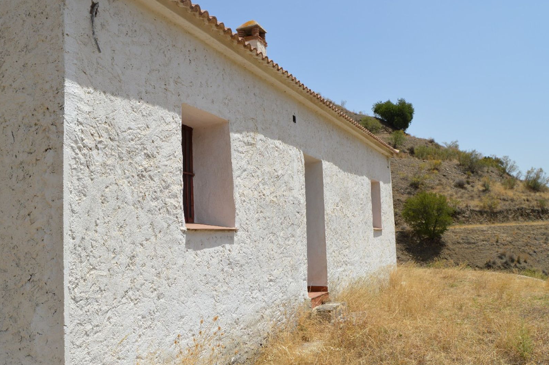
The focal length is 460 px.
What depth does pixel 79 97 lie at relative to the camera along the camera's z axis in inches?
132

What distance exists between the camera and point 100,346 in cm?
331

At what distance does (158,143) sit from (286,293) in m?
3.14

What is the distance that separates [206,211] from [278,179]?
1.38m

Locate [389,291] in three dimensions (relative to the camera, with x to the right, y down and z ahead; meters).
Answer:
(2.23, 2.11, 9.15)

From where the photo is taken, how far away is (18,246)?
10.7ft

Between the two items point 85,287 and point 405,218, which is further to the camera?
point 405,218

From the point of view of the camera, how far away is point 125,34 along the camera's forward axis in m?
3.88

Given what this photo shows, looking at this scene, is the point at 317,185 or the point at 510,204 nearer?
the point at 317,185

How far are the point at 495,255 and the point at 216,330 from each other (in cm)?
1666

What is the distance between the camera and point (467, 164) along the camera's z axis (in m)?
27.5

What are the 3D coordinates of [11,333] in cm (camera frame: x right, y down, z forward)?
(-185, 106, 321)

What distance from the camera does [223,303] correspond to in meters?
4.91

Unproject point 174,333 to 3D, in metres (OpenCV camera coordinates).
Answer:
(-0.89, 1.34, 4.11)

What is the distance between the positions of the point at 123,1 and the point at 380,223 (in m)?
9.07

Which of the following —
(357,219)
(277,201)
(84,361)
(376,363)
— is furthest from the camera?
(357,219)

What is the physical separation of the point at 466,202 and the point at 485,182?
2.59 metres

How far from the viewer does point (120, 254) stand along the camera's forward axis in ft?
11.8

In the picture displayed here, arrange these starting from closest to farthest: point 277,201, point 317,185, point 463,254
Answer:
point 277,201, point 317,185, point 463,254

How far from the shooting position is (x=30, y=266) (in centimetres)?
318

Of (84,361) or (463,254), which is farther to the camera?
(463,254)

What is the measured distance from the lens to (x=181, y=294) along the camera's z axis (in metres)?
4.22

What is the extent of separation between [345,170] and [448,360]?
15.0 ft
